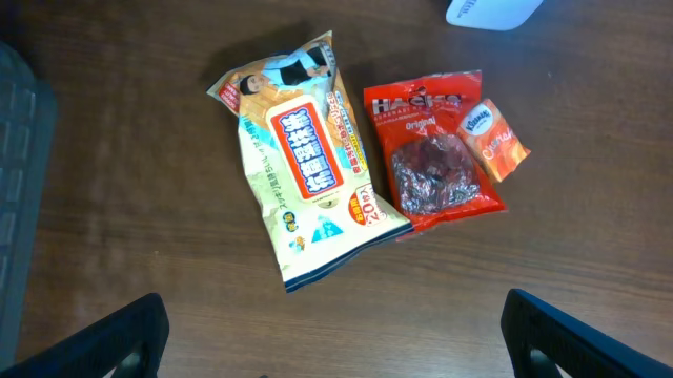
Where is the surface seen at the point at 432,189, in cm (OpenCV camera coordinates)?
(9.2, 0.0, 32.8)

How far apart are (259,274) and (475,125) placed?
266mm

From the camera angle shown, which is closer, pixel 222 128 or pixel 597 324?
pixel 222 128

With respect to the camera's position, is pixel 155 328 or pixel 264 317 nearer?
pixel 155 328

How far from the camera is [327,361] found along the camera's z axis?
345 mm

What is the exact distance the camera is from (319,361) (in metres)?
0.344

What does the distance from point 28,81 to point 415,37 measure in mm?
370

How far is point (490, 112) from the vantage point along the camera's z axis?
35.0 cm

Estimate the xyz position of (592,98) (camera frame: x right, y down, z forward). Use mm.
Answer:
(300, -108, 398)

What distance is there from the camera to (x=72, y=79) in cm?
34.0

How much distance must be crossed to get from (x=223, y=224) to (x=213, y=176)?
0.161 ft

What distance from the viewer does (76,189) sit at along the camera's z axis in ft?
1.091

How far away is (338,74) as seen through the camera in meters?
0.320

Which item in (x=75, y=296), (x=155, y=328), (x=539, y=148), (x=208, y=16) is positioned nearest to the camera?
(x=155, y=328)

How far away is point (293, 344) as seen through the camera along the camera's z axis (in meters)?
0.343

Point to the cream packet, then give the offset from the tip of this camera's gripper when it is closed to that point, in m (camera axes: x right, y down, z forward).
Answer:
(310, 172), offset (-0.025, -0.050, 0.232)

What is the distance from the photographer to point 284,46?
36.5 cm

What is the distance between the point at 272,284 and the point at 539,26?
42.1 centimetres
